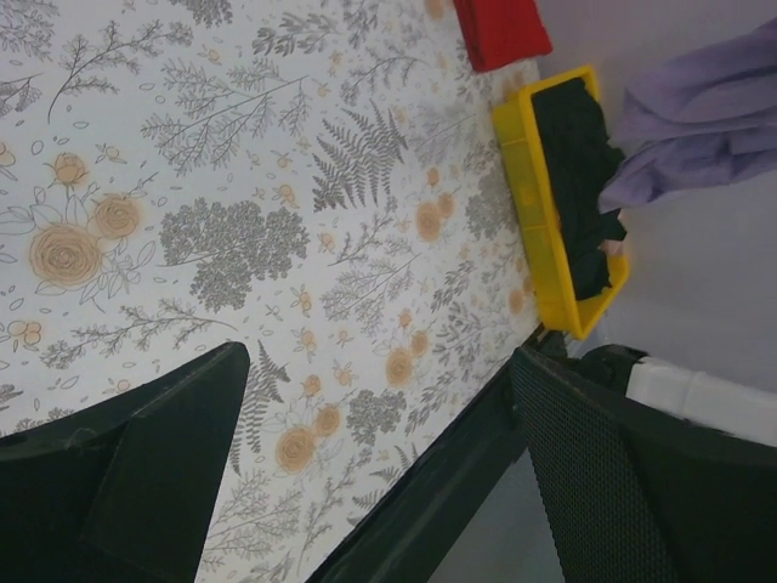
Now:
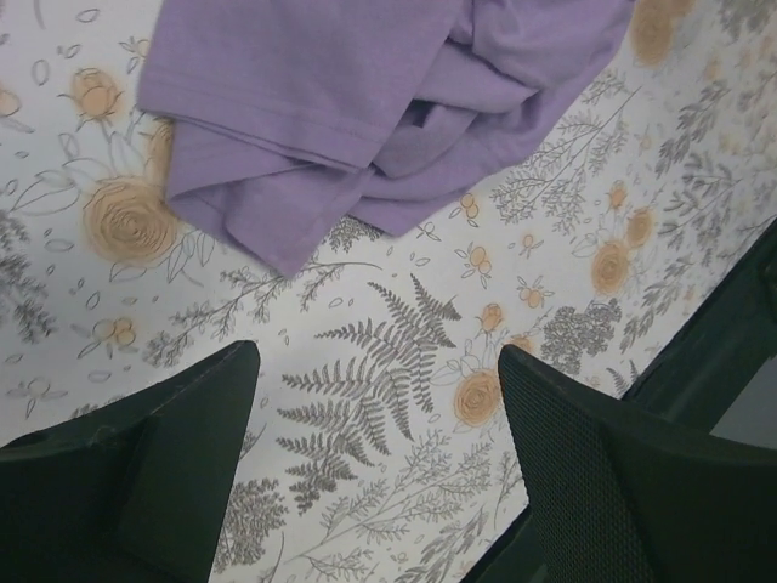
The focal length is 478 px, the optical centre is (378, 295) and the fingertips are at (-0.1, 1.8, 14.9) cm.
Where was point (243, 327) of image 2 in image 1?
[127, 350]
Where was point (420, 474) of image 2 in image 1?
[241, 508]
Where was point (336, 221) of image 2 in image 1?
[212, 290]
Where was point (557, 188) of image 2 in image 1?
[365, 304]
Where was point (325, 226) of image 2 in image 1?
[204, 292]
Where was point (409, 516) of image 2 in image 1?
[226, 549]
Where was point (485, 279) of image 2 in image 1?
[310, 356]
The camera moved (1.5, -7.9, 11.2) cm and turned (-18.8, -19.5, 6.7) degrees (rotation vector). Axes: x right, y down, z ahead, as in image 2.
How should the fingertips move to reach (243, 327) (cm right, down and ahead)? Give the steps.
Match in image 1: (127, 350)
Lens distortion: small
Corrected for the turn = (127, 350) rotated by (18.8, 19.5, -6.7) degrees = (307, 210)
Shift in y = 210 - 327 = -117 px
Pixels from centre = 210 - 295 = -85 px
Depth = (focal length × move down - pixels from centre × move ahead) / shift = (478 × (-7.9) - (-85) × 11.2) / (-117) = (-3776.2 - (-952)) / (-117) = -2824.2 / (-117) = 24.1 cm
Right of the camera = (x - centre x) × depth / focal length = (243 - 378) × 24.1 / 478 = -6.8 cm
Down from the camera = (y - centre y) × depth / focal length = (327 - 295) × 24.1 / 478 = 1.6 cm
From the fingertips = (right, down, depth) - fingertips = (-6.8, 1.6, 24.1) - (-0.1, 1.8, 14.9) = (-6.7, -0.2, 9.2) cm
Between the fingers? no
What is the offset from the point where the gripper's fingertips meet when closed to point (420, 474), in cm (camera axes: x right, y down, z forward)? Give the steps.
Match in image 1: (241, 508)
Lens distortion: small
Corrected for the turn = (241, 508) rotated by (18.8, 19.5, -6.7) degrees = (427, 338)
Shift in y = 338 - 474 = -136 px
Pixels from centre = 338 - 295 = 43 px
Depth = (focal length × move down - pixels from centre × move ahead) / shift = (478 × (-7.9) - 43 × 11.2) / (-136) = (-3776.2 - 481.6) / (-136) = -4257.8 / (-136) = 31.3 cm
Right of the camera = (x - centre x) × depth / focal length = (420 - 378) × 31.3 / 478 = 2.8 cm
Down from the camera = (y - centre y) × depth / focal length = (474 - 295) × 31.3 / 478 = 11.7 cm
From the fingertips = (right, down, depth) - fingertips = (2.8, 11.7, 31.3) - (-0.1, 1.8, 14.9) = (2.9, 9.9, 16.4) cm
Between the fingers? no
